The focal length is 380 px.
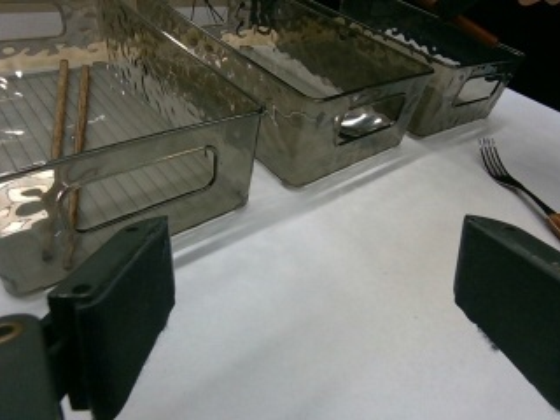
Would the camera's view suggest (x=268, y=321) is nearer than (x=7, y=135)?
Yes

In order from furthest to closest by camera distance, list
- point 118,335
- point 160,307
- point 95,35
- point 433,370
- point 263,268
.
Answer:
1. point 95,35
2. point 263,268
3. point 433,370
4. point 160,307
5. point 118,335

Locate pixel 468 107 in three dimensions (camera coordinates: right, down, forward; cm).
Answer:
(20.3, -11.1, 40.6)

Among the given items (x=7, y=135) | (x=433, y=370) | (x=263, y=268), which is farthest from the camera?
(x=7, y=135)

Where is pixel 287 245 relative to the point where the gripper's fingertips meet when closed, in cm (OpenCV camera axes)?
(-0.6, 1.6, 13.8)

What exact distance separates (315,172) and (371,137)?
6.5 centimetres

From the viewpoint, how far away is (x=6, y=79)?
0.344 metres

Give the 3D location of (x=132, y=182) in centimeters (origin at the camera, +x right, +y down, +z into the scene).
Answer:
(-10.4, -1.9, 26.9)

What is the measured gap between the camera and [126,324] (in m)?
0.072

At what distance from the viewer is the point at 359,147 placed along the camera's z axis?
0.318 meters

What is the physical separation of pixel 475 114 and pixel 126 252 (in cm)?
44.9

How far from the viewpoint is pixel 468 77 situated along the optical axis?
0.362 m

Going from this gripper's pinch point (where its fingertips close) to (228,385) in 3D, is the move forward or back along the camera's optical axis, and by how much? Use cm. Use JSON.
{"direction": "forward", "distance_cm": 6.5}

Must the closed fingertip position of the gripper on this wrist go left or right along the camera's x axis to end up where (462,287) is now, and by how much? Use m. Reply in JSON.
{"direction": "right", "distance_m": 0.035}

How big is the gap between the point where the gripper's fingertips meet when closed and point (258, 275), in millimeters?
123

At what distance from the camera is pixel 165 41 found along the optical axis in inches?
11.32

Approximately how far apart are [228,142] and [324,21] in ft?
0.886

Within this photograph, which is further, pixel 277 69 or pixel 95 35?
pixel 277 69

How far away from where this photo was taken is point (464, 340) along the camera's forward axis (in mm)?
217

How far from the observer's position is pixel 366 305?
22.6 centimetres

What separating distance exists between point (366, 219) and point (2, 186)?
0.221 m

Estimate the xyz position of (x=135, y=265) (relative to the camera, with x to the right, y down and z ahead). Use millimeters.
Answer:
(-29, 11, 76)

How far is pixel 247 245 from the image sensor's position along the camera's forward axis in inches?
9.69

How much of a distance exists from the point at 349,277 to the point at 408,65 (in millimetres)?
211

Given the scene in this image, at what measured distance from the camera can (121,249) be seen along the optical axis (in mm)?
79

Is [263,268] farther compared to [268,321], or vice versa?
[263,268]

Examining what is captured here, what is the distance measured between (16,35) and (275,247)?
307 millimetres
